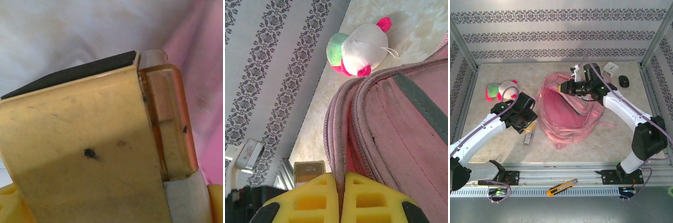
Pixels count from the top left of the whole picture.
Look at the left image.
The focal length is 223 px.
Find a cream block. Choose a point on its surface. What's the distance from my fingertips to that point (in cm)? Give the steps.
Where the fingertips would meet: pixel (121, 195), depth: about 9.4 cm
Cream block: pixel (89, 164), depth: about 6.5 cm
Ahead = object depth - fingertip depth = 6.5 - 9.4 = -2.9 cm
Right of the fingertips: about -1.0 cm
Down from the fingertips: about -2.0 cm
Distance = sqrt(ahead^2 + right^2 + down^2) = sqrt((-2.9)^2 + (-1.0)^2 + (-2.0)^2) = 3.7 cm
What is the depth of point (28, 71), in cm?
20.7
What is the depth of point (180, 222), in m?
0.068
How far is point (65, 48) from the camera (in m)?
0.212
